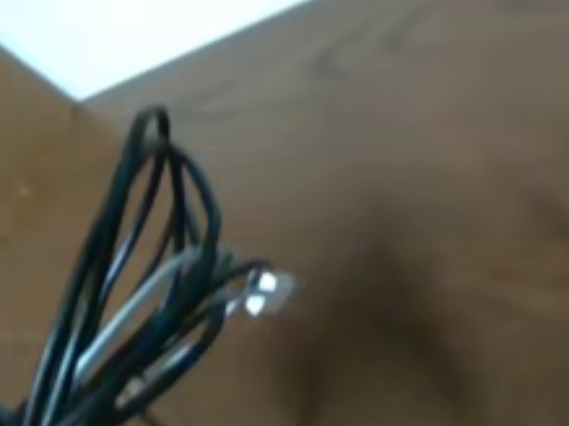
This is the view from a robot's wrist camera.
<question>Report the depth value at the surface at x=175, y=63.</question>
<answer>96.1 centimeters</answer>
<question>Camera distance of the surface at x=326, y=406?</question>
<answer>48.6 centimeters</answer>
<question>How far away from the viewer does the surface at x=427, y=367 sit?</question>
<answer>44.5 centimeters</answer>
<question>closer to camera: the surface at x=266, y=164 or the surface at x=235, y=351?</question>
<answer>The surface at x=235, y=351</answer>
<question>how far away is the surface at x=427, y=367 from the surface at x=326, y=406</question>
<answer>7.2 centimeters</answer>
